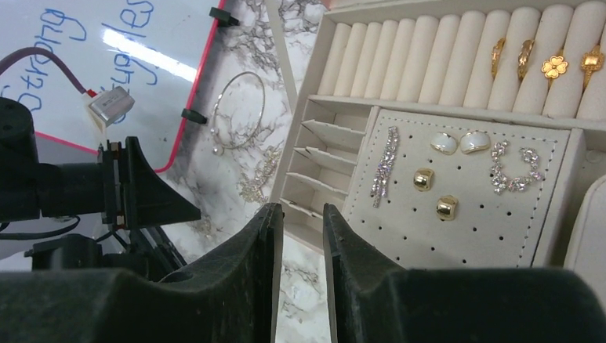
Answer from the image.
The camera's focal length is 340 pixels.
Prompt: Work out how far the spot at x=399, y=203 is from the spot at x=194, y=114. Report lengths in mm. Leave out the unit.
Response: 387

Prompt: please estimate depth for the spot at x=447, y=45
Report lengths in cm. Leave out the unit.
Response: 19.8

